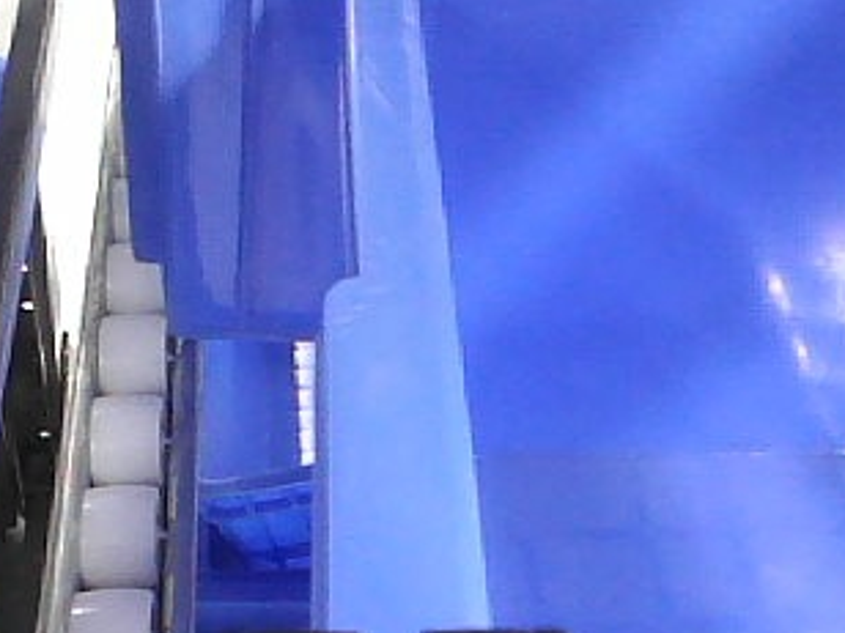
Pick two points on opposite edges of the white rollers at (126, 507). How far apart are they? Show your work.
Real size ≈ 2.5 cm
Endpoints: (81, 503), (160, 510)
Size in pixels = √((160 - 81)² + (510 - 503)²) = 79 px
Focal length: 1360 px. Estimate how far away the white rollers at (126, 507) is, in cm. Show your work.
Distance = focal length · real size / size in pixels = 1360 · 2.5 / 79 = 43.0 cm
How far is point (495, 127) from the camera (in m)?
0.332
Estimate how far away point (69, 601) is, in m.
0.393
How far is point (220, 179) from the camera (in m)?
0.388
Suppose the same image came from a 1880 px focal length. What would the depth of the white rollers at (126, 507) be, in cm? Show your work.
Distance = focal length · real size / size in pixels = 1880 · 2.5 / 79 = 59.5 cm
